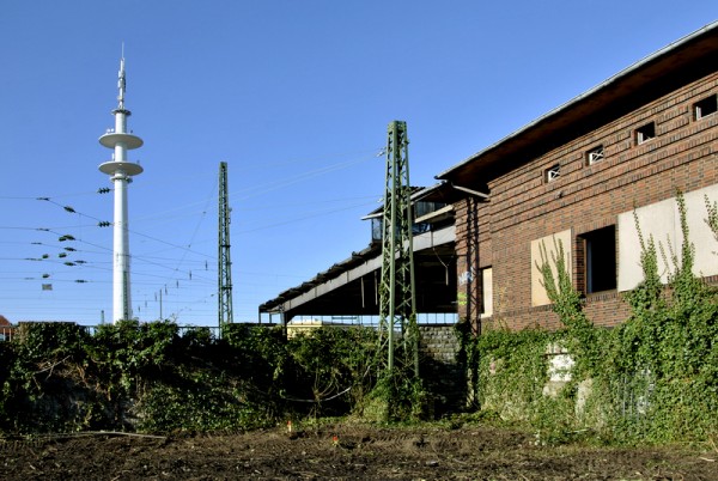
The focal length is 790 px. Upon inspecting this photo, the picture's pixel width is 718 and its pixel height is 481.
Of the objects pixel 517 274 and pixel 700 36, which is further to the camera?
pixel 517 274

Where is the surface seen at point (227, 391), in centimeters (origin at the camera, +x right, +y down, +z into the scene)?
(-406, 469, 2447)

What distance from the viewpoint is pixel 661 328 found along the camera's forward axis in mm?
16750

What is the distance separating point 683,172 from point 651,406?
5.04m

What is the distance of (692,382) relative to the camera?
15891 mm

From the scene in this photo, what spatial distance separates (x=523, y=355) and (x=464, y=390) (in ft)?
14.2

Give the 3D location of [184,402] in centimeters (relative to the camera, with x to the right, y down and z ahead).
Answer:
(-526, 490, 2386)

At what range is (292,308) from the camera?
5103 centimetres

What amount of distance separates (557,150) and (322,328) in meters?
9.96

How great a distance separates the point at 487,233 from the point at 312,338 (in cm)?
670

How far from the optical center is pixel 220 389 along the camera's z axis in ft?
80.1

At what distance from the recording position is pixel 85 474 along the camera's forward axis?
15117 mm

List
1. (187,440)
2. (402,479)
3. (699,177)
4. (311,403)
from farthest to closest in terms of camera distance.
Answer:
1. (311,403)
2. (187,440)
3. (699,177)
4. (402,479)

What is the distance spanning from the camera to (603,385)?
18.4 meters

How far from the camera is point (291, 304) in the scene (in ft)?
168

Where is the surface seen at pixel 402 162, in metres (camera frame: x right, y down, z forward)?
(1.41, -2.53, 25.52)

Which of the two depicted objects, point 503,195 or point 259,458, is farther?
point 503,195

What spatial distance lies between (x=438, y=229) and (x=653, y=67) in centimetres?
1436

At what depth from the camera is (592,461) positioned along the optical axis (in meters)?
14.5

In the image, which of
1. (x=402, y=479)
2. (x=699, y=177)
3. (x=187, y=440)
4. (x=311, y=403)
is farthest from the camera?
(x=311, y=403)

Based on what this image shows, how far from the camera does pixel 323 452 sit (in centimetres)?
1775

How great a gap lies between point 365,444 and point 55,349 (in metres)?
10.2
